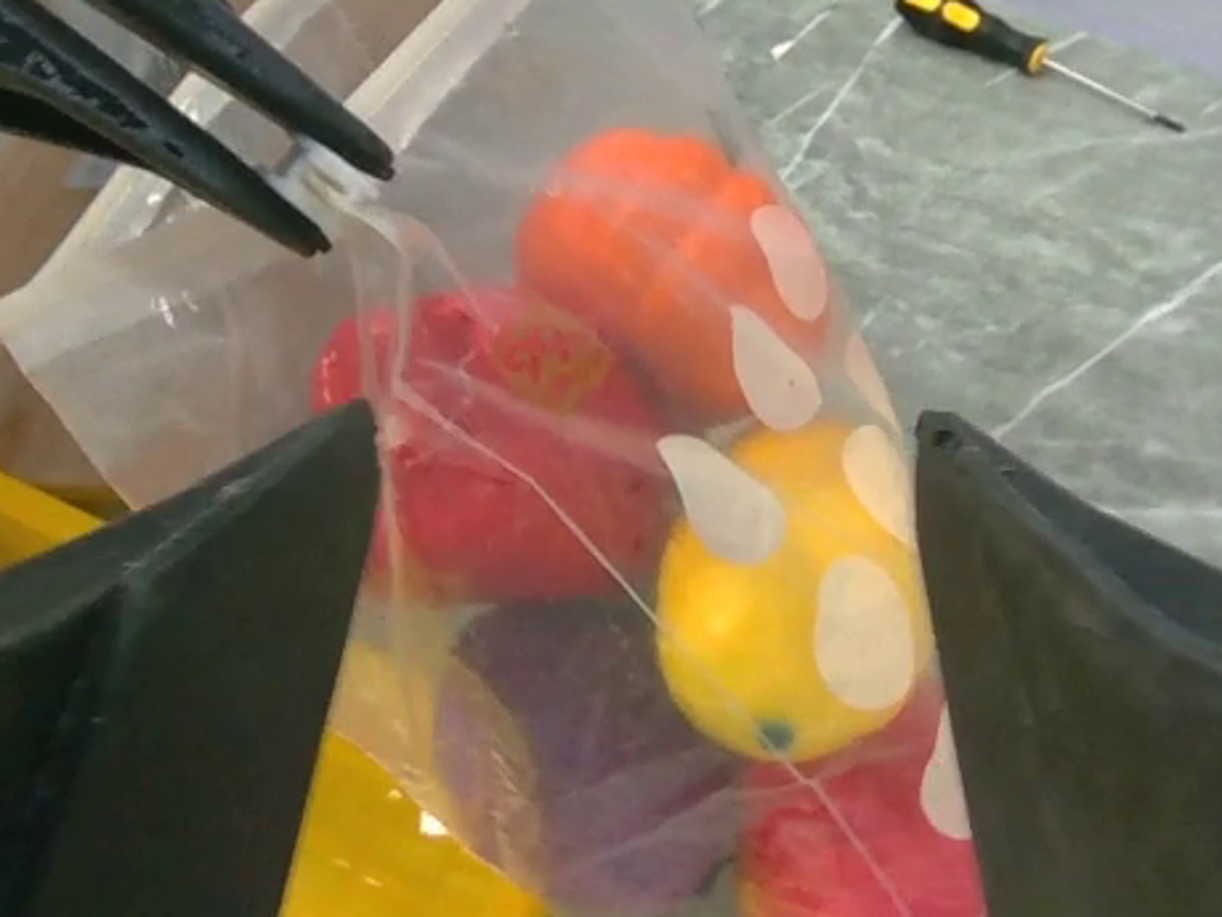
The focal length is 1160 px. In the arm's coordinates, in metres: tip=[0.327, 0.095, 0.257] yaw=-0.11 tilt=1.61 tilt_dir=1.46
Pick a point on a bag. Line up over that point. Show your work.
Bag: at (641, 610)
Where the gripper would land: (724, 761)
Error right in the picture ≈ -0.012 m
Error up in the picture ≈ 0.019 m
Picture right, in the arm's axes = (cos(yaw), sin(yaw)) = (cos(-0.11), sin(-0.11)) = (0.994, -0.110)
Picture up, in the arm's axes = (-sin(yaw), cos(yaw)) = (0.110, 0.994)
Move = error right × picture right + error up × picture up = -0.012 × (0.994, -0.110) + 0.019 × (0.110, 0.994) = (-0.010, 0.020) m
Goal = tip + move = (0.327, 0.095) + (-0.010, 0.020) = (0.317, 0.115) m
Distance to move = √((-0.010)² + 0.020²) = 0.022 m
Lined up before moving (within 0.02 m)? 0.022 ≥ 0.02, so no
